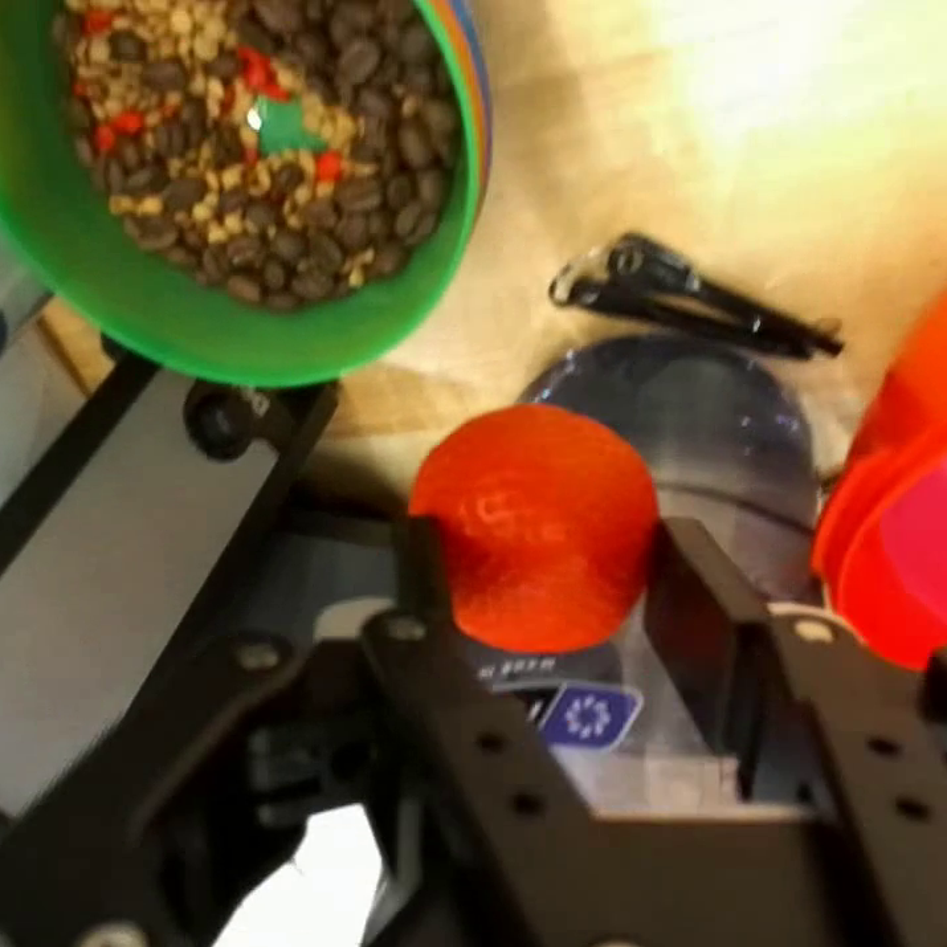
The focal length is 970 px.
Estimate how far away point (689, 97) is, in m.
0.231
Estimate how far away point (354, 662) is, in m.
0.125
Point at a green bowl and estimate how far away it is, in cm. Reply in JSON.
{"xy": [179, 322], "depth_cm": 24.7}
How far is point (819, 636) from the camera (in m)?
0.124
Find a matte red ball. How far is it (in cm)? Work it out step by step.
Location: (538, 494)
Edges: (495, 411), (594, 645)
Apparent size = sqrt((594 - 495)^2 + (645 - 411)^2) = 254 px
Actual size: about 4.3 cm
Depth = focal length * actual size / apparent size = 970 * 4.3 / 254 = 16.4 cm
